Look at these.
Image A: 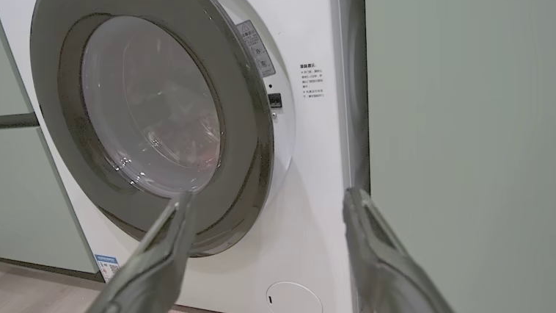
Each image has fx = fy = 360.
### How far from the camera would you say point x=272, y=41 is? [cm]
49.5 cm

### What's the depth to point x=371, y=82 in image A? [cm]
48.2 cm

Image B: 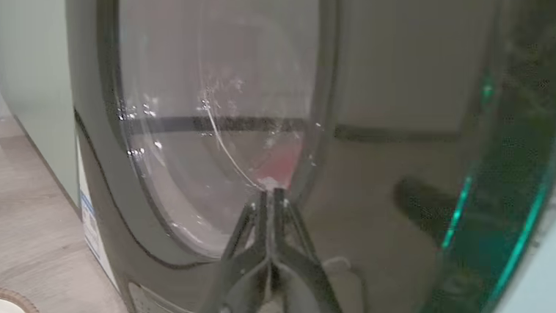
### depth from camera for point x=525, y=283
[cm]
16.8 cm

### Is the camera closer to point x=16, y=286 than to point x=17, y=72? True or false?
true

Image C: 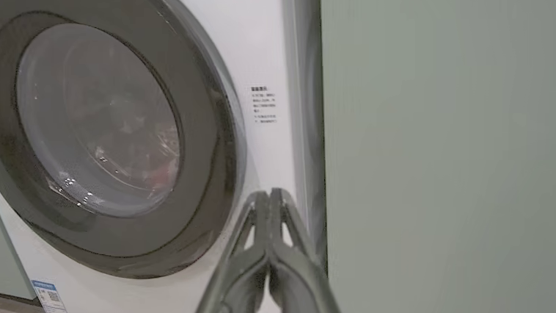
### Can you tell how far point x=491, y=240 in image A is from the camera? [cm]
53.8 cm

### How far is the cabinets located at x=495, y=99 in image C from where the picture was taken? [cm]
40.2 cm

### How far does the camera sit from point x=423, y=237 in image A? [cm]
56.7 cm

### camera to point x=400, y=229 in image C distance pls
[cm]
49.5 cm

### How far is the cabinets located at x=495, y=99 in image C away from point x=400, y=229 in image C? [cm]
20.2 cm

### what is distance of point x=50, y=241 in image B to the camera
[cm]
71.1 cm

